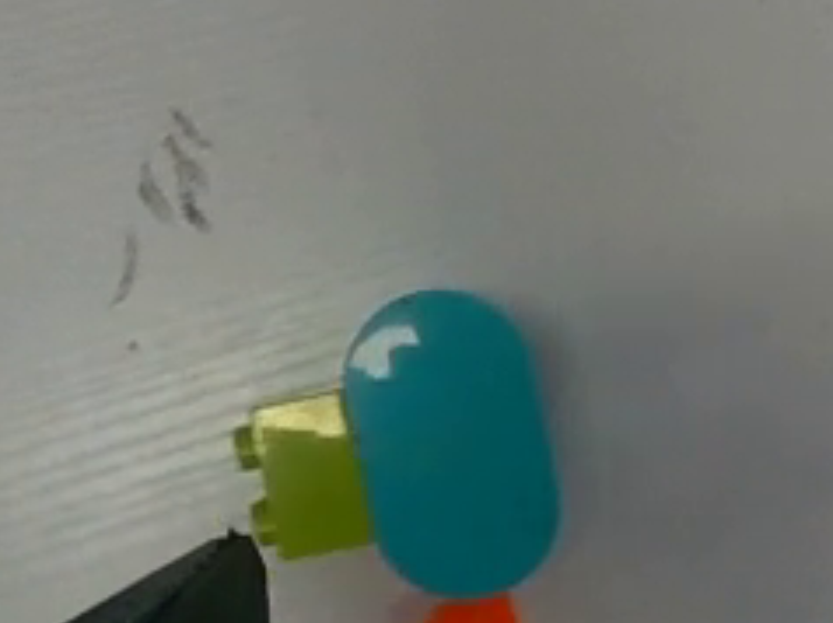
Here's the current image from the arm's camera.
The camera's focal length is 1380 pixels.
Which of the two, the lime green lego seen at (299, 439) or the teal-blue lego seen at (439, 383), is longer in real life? The teal-blue lego
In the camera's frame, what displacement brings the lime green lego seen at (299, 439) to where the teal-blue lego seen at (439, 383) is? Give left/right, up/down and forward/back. Right by 0.028 meters, then up by 0.011 meters, then forward by 0.003 meters
